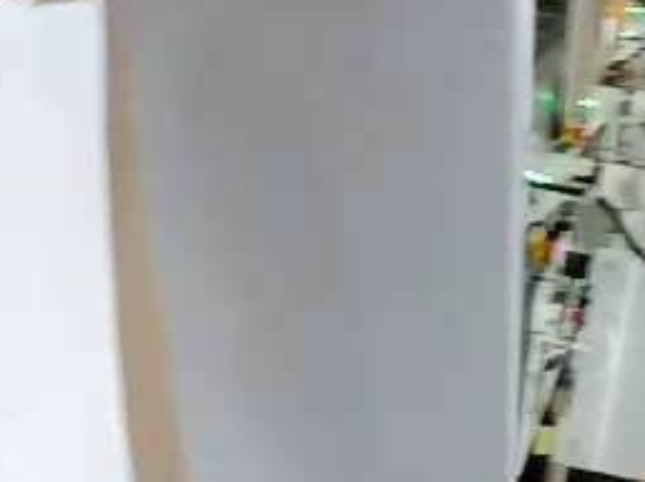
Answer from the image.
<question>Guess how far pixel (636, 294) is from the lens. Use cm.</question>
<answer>Roughly 230.1 cm.</answer>
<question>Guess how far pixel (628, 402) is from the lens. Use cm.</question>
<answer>Roughly 227.0 cm.</answer>
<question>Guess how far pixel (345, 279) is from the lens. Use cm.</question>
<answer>Roughly 18.2 cm.</answer>
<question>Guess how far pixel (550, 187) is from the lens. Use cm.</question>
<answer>Roughly 216.7 cm.</answer>
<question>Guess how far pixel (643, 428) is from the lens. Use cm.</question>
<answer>Roughly 224.0 cm.</answer>
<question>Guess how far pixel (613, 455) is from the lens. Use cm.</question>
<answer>Roughly 227.0 cm.</answer>
